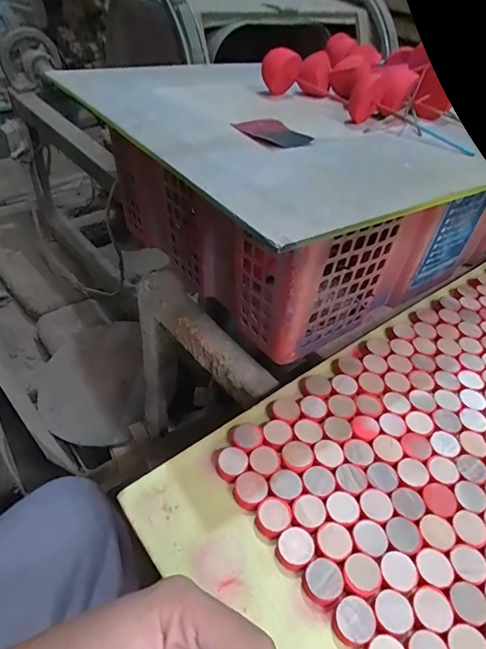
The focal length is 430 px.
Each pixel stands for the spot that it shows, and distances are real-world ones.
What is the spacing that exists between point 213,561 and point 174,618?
91 millimetres

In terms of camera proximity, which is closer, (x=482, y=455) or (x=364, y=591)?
(x=364, y=591)

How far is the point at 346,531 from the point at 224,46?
0.618m

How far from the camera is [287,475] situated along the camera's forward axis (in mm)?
298

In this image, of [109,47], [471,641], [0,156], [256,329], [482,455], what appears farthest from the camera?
[0,156]

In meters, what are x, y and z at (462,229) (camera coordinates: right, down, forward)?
(0.222, -0.096, 0.438)

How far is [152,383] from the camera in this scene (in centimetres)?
57.7

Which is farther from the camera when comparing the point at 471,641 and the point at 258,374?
the point at 258,374

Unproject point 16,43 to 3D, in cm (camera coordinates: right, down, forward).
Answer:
(-59.3, -73.5, 113.1)

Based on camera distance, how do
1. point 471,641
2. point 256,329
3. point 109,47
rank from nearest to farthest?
1. point 471,641
2. point 256,329
3. point 109,47

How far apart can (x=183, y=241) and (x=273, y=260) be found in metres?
0.146

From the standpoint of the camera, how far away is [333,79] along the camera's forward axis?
436 millimetres

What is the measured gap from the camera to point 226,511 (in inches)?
11.34

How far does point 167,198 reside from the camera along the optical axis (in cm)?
43.7

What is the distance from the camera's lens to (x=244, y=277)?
1.193 ft

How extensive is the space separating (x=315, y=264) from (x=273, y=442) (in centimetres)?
13.4

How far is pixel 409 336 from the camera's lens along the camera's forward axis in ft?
1.350

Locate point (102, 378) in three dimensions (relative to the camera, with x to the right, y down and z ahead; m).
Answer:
(-0.328, 0.127, 1.010)

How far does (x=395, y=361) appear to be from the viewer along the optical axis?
1.259 feet

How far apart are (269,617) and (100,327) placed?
0.931 metres

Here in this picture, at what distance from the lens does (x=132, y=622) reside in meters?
0.180

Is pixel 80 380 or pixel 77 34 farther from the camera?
pixel 77 34

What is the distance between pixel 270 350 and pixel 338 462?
11.1 cm
